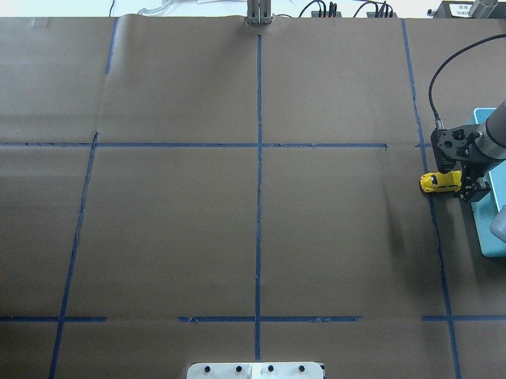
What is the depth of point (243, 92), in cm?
95.1
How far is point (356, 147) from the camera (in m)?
0.899
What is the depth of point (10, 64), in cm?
97.4
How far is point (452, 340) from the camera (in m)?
0.745
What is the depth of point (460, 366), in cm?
73.0
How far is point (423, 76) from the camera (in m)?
0.971
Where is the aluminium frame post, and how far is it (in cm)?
(259, 12), 99.2 cm
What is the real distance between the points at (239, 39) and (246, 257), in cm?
60.1
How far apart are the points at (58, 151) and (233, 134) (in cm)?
42.4
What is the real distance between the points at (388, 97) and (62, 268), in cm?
86.8
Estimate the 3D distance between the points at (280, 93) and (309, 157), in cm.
19.4
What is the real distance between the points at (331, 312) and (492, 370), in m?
0.333
